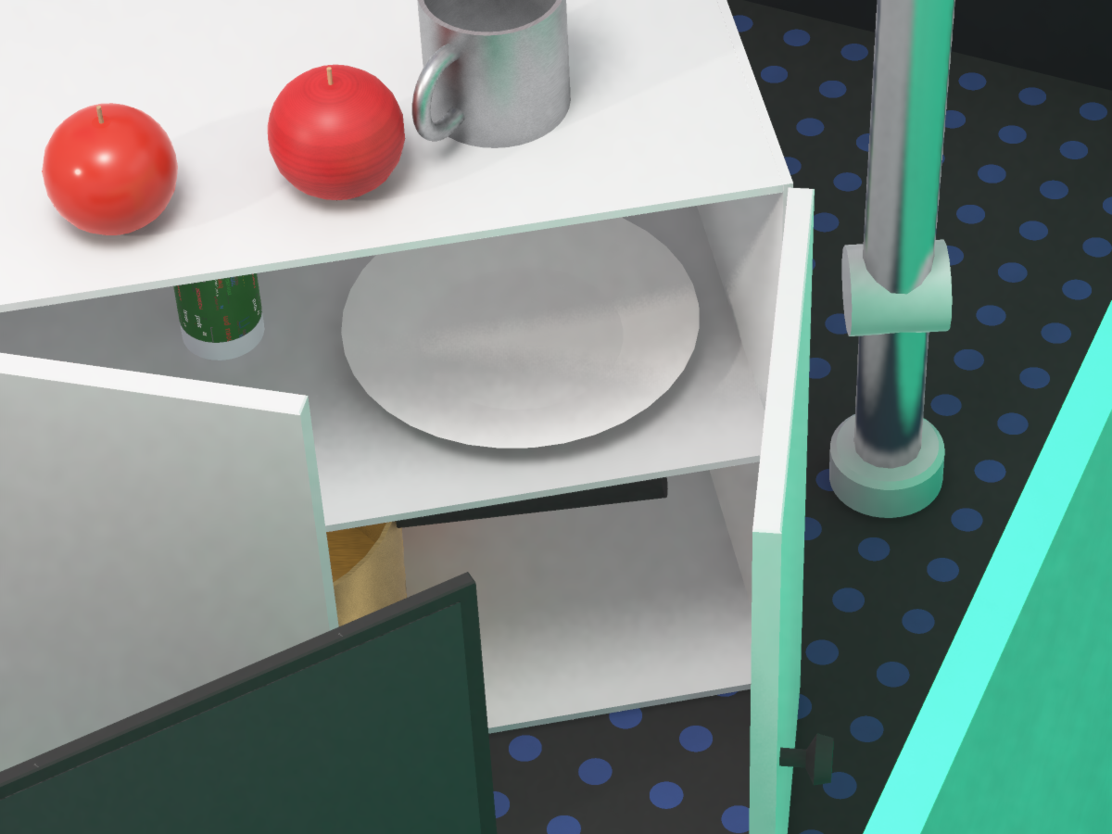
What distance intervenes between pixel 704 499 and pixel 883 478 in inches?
4.75

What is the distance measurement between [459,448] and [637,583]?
24.3 cm

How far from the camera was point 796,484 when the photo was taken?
5.510ft

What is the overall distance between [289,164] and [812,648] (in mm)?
545

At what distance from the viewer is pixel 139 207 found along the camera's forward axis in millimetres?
1641

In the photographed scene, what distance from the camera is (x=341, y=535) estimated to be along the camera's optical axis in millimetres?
2075

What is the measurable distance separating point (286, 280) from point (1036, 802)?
2.221 feet

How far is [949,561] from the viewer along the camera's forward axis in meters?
2.06

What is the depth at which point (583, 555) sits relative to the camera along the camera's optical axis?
6.759 ft

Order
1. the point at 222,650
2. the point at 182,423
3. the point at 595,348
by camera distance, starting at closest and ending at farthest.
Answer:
the point at 182,423 < the point at 222,650 < the point at 595,348

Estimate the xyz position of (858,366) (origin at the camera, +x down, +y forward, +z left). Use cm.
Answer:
(-3.3, 202.8, -19.6)

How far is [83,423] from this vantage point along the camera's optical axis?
1.62m

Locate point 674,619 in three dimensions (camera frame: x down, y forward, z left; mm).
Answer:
(130, 2019, -76)

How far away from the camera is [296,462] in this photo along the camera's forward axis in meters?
1.60

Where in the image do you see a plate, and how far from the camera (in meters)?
[523,333], 1.904 meters

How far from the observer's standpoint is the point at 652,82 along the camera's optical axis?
1.75 m

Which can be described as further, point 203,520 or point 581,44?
point 581,44

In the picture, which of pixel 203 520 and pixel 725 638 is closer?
pixel 203 520
